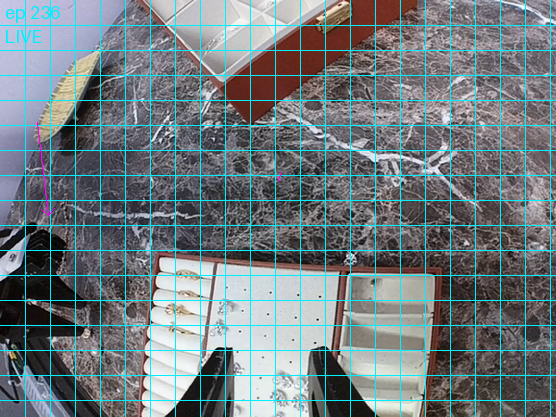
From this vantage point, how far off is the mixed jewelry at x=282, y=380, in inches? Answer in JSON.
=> {"answer_in": 6.4}
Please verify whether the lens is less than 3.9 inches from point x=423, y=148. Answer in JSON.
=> {"answer": false}
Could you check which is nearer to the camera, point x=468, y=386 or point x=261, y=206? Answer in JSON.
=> {"answer": "point x=468, y=386"}
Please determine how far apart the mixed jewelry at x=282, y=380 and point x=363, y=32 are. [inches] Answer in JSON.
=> {"answer_in": 11.8}
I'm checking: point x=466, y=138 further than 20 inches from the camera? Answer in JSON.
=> {"answer": false}
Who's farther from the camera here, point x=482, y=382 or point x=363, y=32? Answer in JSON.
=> {"answer": "point x=363, y=32"}
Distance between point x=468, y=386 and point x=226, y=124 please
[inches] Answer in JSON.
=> {"answer_in": 11.7}
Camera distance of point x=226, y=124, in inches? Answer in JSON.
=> {"answer_in": 11.1}
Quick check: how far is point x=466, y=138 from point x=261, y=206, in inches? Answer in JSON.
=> {"answer_in": 6.7}
